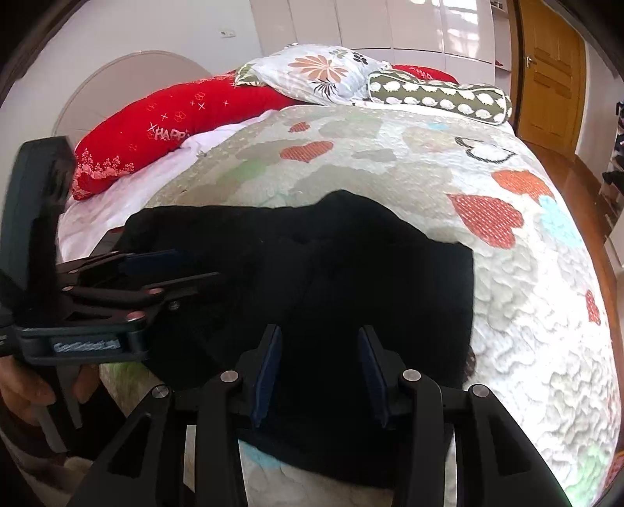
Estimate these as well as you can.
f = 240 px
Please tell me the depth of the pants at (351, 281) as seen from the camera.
It's roughly 16.4 centimetres from the lens.
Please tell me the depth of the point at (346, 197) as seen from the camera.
It's roughly 21.1 centimetres from the lens.
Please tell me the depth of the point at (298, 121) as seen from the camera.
It's roughly 47.9 centimetres from the lens.
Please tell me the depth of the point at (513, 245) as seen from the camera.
It's roughly 17.8 centimetres from the lens.
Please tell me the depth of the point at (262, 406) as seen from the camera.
It's roughly 7.2 centimetres from the lens.
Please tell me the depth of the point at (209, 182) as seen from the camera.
It's roughly 36.5 centimetres from the lens.
